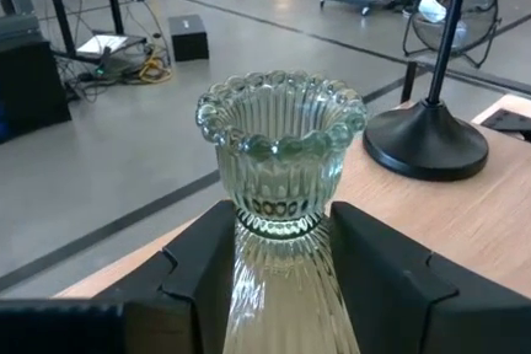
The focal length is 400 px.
Which way to the tall black holder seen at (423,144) from the tool tip, left or right? Right, I think.
From the fingertips, how far forward (along the gripper axis) is the tall black holder? 108 mm from the fingertips.
